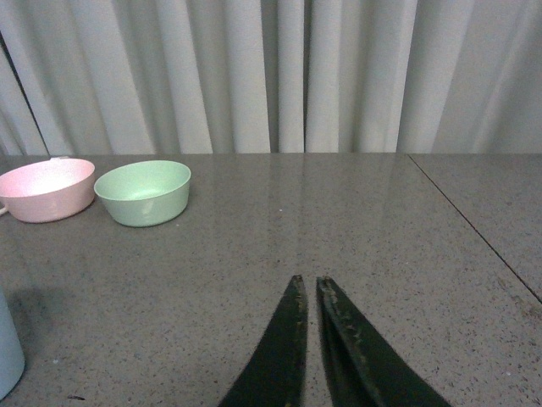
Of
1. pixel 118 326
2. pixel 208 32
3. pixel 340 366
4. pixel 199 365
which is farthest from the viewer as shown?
pixel 208 32

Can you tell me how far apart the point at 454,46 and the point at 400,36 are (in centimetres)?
9.7

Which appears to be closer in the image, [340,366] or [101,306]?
[340,366]

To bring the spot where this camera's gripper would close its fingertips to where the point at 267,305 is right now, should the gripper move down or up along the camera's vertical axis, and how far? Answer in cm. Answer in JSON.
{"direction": "down", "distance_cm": 6.4}

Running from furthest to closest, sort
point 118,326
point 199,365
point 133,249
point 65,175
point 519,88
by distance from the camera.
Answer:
point 519,88
point 65,175
point 133,249
point 118,326
point 199,365

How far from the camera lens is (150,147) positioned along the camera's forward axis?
2.048 ft

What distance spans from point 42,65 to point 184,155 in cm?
26.9

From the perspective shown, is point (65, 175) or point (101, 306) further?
point (65, 175)

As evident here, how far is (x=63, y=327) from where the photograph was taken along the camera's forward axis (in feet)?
0.913

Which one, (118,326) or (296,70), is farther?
(296,70)

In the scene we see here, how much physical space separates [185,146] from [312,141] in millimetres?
231

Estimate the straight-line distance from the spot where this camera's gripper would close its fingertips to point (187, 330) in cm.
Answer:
20.6

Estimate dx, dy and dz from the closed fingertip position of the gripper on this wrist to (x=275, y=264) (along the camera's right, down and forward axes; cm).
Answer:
(-0.3, 3.6, 24.4)

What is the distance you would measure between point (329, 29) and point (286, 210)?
0.285 m

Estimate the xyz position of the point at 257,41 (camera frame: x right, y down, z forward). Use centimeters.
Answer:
(-2.2, -25.3, 51.3)

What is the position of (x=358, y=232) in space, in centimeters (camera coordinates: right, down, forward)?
(10.2, 2.9, 39.4)

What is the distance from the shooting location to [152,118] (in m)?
0.610

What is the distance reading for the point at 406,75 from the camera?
54.8cm

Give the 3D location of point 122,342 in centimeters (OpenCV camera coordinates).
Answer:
(-11.8, 10.7, 26.6)

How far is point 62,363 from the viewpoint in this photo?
251mm

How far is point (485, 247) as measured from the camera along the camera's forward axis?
0.368 metres

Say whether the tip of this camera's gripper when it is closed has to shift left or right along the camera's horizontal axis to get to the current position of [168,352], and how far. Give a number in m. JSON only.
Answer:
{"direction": "left", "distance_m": 0.086}

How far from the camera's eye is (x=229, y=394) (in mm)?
58

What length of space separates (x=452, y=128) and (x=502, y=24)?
0.172m

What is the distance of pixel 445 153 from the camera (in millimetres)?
617

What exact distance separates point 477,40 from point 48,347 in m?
0.690

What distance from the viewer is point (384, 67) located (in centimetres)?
53.9
